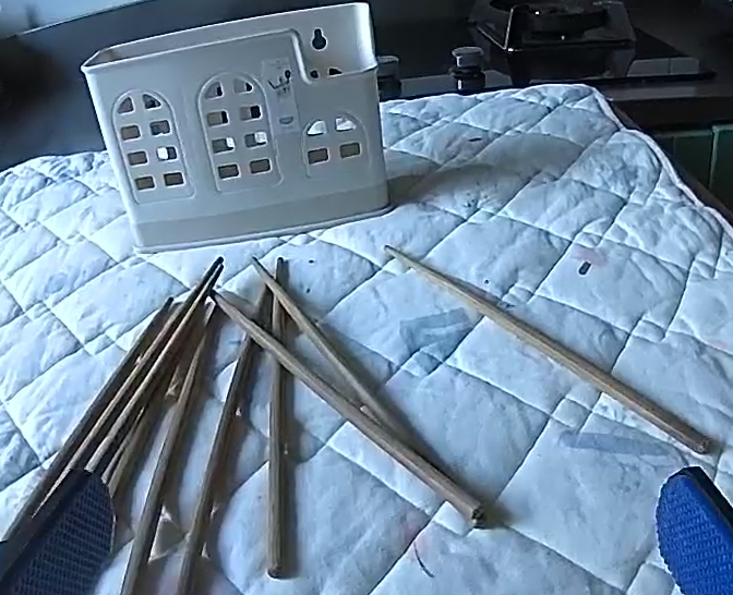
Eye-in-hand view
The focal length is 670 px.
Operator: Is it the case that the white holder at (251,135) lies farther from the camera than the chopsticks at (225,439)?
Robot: yes
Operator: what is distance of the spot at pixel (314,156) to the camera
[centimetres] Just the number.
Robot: 44.7
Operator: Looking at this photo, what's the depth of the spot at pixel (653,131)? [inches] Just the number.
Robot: 28.4
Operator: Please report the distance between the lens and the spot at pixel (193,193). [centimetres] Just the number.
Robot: 45.2
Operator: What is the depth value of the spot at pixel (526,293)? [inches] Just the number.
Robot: 14.9
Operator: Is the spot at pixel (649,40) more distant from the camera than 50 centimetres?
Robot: yes
